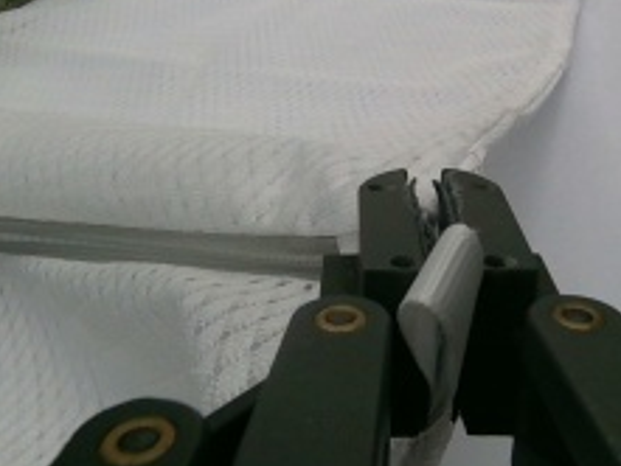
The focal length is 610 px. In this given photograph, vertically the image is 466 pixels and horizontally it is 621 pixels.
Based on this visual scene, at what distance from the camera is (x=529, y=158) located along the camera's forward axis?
0.26m

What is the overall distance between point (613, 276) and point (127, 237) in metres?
0.17

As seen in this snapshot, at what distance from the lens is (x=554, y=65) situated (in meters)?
0.32

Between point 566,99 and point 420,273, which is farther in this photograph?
point 566,99

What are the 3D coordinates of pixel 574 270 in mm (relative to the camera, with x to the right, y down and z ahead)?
(96, 14, 213)

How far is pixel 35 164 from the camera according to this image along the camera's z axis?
0.24 m

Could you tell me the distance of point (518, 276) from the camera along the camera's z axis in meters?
0.08

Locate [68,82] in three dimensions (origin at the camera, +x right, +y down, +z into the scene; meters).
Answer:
(-0.137, -0.087, 0.366)

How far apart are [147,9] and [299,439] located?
0.44m

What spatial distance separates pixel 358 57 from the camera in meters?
0.35

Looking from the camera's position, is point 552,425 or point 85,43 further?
point 85,43

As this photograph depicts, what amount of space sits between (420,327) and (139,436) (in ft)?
0.12

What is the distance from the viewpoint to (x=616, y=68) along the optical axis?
12.44 inches

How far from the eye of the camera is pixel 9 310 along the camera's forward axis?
22.3cm

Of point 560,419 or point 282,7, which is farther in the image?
point 282,7

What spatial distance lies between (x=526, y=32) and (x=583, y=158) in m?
0.13

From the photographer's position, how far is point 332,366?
66mm

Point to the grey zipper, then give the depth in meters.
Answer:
(144,242), 0.223 meters
